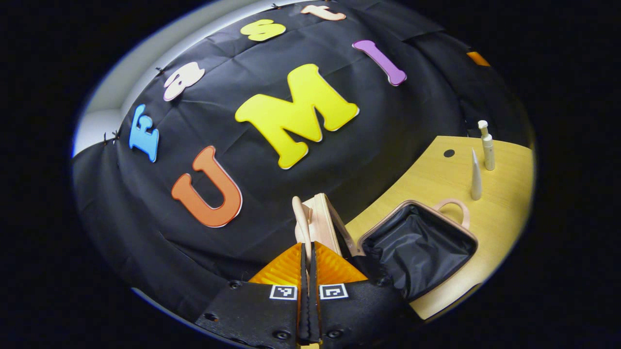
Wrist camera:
the open suitcase at <416, 243> depth estimate:
310 millimetres
the spot at pixel <328, 87> compared to the spot at pixel <229, 247>, nearer:
the spot at pixel <328, 87>
est. distance the open suitcase at <416, 243> to the spot at pixel <392, 133>:
434 millimetres
the spot at pixel <328, 87> / the spot at pixel <229, 247> distance:
787 millimetres
camera depth of the spot at pixel <298, 136>:
463 millimetres
sensor-to-spot at pixel <392, 133> distance:
494 millimetres
